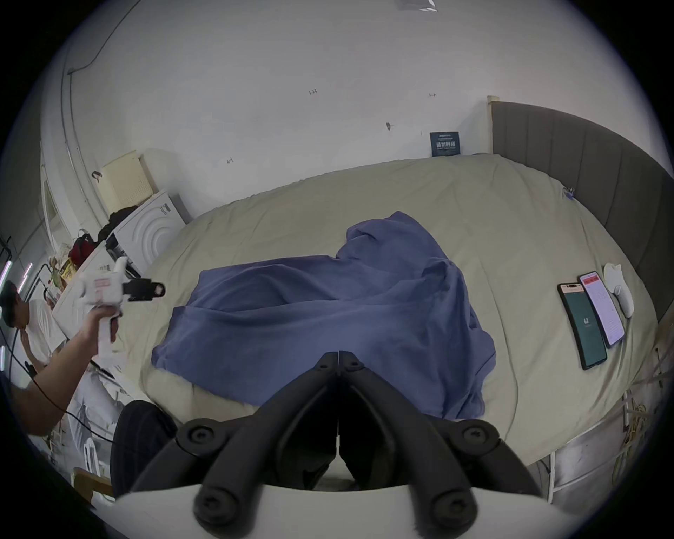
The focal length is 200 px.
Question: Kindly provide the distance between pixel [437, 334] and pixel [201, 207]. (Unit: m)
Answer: 1.714m.

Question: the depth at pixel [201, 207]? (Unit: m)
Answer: 1.299m.

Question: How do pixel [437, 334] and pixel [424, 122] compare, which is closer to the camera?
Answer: Pixel [437, 334].

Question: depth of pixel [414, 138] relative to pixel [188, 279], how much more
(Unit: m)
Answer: 0.338m.

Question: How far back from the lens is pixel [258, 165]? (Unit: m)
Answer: 1.064m.

